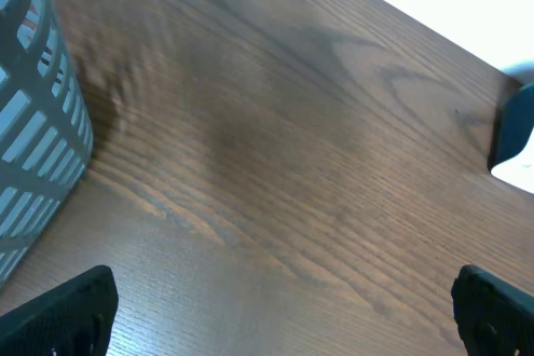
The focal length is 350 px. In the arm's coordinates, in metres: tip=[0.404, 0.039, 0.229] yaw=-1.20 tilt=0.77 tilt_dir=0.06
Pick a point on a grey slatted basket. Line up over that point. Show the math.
Grey slatted basket: at (12, 120)
Where the gripper would land: (204, 266)
Gap right in the image: about -0.117 m
Gap up in the image: about 0.077 m
Image right, in the arm's axes = (cos(yaw), sin(yaw)) = (cos(-1.20), sin(-1.20)) = (0.362, -0.932)
Image up, in the arm's axes = (-sin(yaw), cos(yaw)) = (0.932, 0.362)
Move = gap right * image right + gap up * image up = -0.117 * (0.362, -0.932) + 0.077 * (0.932, 0.362) = (0.029, 0.137) m
Target = tip + move = (0.404, 0.039) + (0.029, 0.137) = (0.433, 0.176) m
Distance to move = sqrt(0.029^2 + 0.137^2) = 0.140 m
Lined up already (within 0.02 m)? 0.140 >= 0.02, so no
